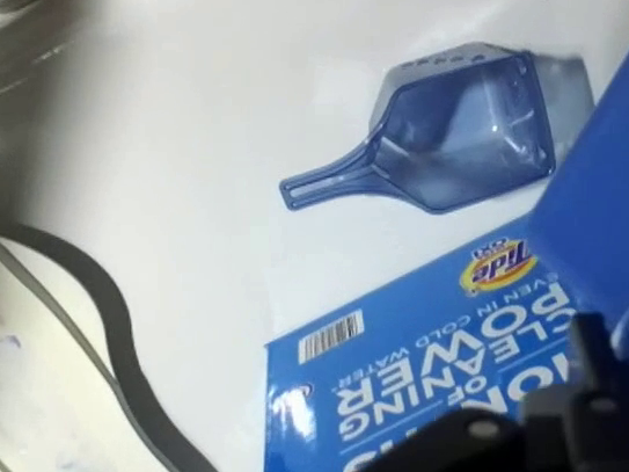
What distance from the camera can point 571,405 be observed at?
0.124 metres

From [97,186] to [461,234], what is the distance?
0.197 metres

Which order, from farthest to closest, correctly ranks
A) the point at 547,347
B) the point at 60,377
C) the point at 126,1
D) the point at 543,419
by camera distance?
the point at 60,377, the point at 126,1, the point at 547,347, the point at 543,419

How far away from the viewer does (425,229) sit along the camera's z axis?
1.593 ft

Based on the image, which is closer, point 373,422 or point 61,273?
point 373,422

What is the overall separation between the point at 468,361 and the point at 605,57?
19.4 cm

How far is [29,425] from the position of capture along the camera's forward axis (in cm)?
50.9

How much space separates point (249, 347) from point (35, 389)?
0.115 metres

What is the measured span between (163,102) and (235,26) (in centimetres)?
5.4

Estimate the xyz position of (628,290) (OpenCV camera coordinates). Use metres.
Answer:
(0.059, 0.010, 0.152)

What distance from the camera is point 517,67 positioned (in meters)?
0.402

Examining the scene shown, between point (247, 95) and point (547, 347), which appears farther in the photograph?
point (247, 95)

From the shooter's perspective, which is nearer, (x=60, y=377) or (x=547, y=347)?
(x=547, y=347)

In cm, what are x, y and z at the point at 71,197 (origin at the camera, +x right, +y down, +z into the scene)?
(-12.3, -1.9, 47.5)

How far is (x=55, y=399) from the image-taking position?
1.641 ft

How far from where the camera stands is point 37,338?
48.1 centimetres

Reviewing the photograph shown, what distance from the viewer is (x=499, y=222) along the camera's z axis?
48.3 centimetres

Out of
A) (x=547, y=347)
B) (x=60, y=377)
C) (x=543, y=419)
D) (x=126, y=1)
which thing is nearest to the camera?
(x=543, y=419)

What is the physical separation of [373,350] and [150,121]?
164mm

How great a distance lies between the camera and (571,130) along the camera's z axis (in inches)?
18.41

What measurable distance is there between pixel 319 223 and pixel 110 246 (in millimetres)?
111

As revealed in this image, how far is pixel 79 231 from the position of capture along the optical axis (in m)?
0.481

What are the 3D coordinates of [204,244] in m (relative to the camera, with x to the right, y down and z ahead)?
(-0.058, 0.005, 0.487)
